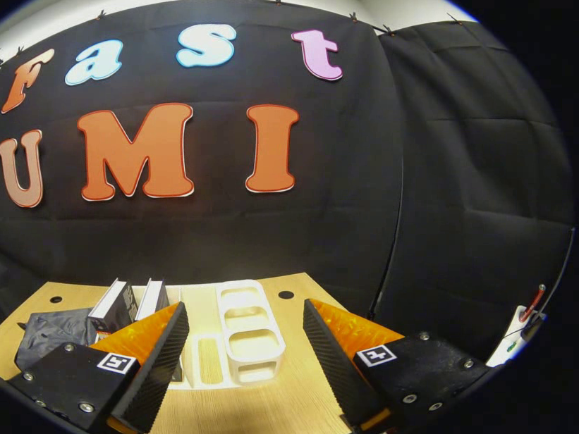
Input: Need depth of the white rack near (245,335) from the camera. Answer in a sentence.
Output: The camera sees the white rack near (245,335) at a depth of 0.373m.
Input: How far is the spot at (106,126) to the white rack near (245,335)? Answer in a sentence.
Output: The distance separating the spot at (106,126) and the white rack near (245,335) is roughly 0.744m.
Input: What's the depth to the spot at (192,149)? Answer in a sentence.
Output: The estimated depth of the spot at (192,149) from the camera is 0.599m.
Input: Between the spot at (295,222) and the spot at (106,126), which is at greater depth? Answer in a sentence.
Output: Out of the spot at (295,222) and the spot at (106,126), the one further from the camera is the spot at (295,222).
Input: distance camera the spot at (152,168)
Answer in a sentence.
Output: The spot at (152,168) sits 0.565m from the camera.
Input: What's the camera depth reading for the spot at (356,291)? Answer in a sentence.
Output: By my estimate, the spot at (356,291) is 0.980m from the camera.
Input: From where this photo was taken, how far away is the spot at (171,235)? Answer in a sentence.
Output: In this image, the depth of the spot at (171,235) is roughly 0.662m.
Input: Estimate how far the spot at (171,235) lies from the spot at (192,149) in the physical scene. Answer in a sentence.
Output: The distance from the spot at (192,149) to the spot at (171,235) is 0.328m.
